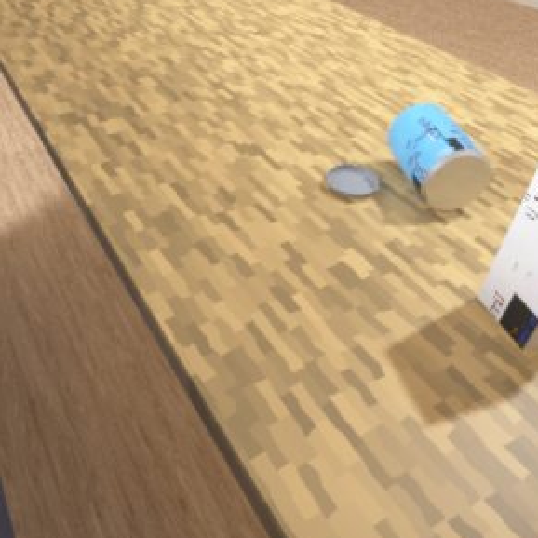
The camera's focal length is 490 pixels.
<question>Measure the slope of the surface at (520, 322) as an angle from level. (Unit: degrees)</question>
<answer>90°</answer>
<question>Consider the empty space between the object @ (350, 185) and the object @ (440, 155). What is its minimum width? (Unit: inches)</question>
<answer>1.1 inches</answer>
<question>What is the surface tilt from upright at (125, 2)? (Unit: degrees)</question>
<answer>90°</answer>
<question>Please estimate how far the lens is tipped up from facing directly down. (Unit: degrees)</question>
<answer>46°</answer>
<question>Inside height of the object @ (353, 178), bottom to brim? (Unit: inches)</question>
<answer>0.3 inches</answer>
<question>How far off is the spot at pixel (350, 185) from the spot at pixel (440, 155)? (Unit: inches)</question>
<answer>4.0 inches</answer>
